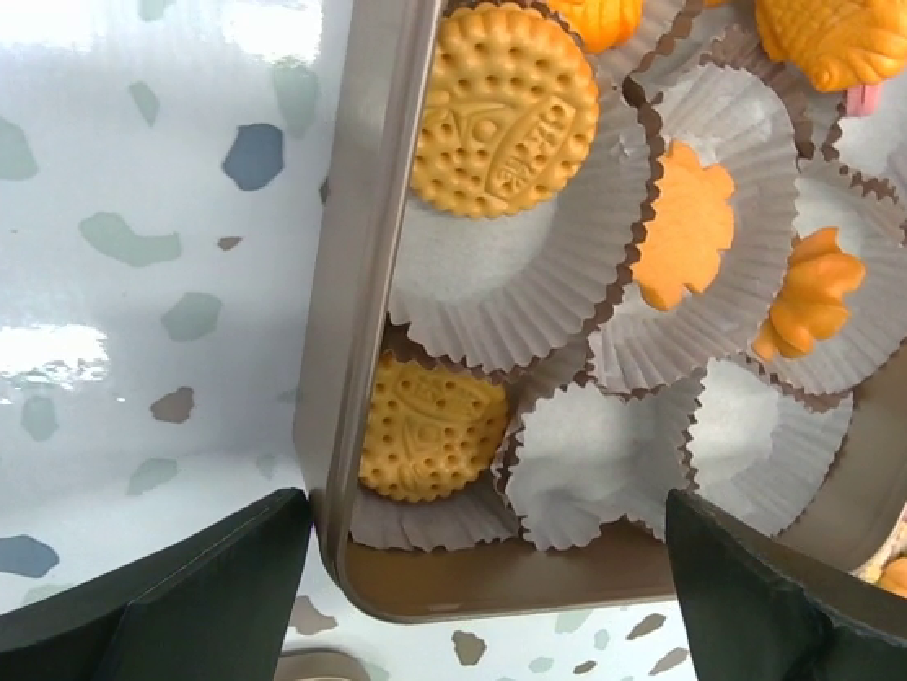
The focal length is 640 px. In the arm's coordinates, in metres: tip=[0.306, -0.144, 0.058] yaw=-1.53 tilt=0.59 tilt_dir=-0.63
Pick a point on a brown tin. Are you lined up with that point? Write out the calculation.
Brown tin: at (357, 292)
Spot straight below the gripper: (454, 457)
Gap right in the image: about -0.027 m
Gap up in the image: about 0.054 m
Image right, in the arm's axes = (cos(yaw), sin(yaw)) = (cos(-1.53), sin(-1.53)) = (0.041, -0.999)
Image up, in the arm's axes = (-sin(yaw), cos(yaw)) = (0.999, 0.041)
Move = gap right * image right + gap up * image up = -0.027 * (0.041, -0.999) + 0.054 * (0.999, 0.041) = (0.053, 0.029) m
New position = tip + move = (0.306, -0.144) + (0.053, 0.029) = (0.359, -0.115) m
Distance to move = sqrt(0.053^2 + 0.029^2) = 0.060 m
Lined up (within 0.02 m)? 0.060 >= 0.02, so no
